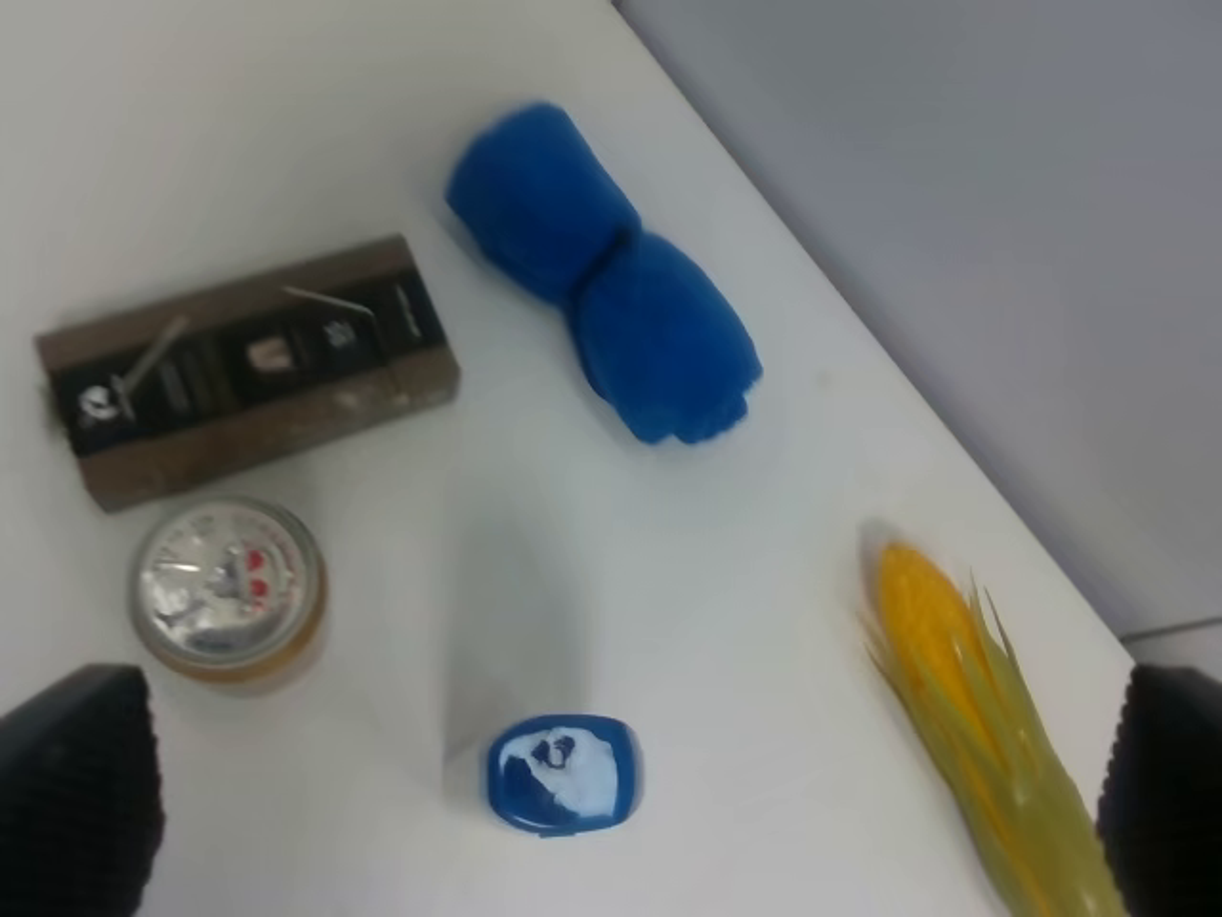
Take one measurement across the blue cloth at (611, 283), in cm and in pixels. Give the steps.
Actual size ~ 16.3 cm
Opposite edges: (487, 132), (727, 426)
Size in pixels = sqrt((727 - 487)**2 + (426 - 132)**2) = 380 px
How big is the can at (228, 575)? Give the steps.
Actual size ~ 6.2 cm
Opposite edges: (228, 497), (228, 681)
Size in pixels = 681 - 497 = 184 px
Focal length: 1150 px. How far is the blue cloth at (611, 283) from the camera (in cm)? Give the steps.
Depth = focal length * actual size / size in pixels = 1150 * 16.3 / 380 = 49.3 cm
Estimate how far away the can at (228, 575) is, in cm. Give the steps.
Depth = focal length * actual size / size in pixels = 1150 * 6.2 / 184 = 38.8 cm
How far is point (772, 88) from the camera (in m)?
0.531
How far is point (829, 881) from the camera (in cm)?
49.2
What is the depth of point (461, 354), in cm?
52.2
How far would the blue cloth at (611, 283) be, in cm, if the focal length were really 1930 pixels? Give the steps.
Depth = focal length * actual size / size in pixels = 1930 * 16.3 / 380 = 82.8 cm
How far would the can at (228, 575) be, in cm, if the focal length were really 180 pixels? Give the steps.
Depth = focal length * actual size / size in pixels = 180 * 6.2 / 184 = 6.1 cm
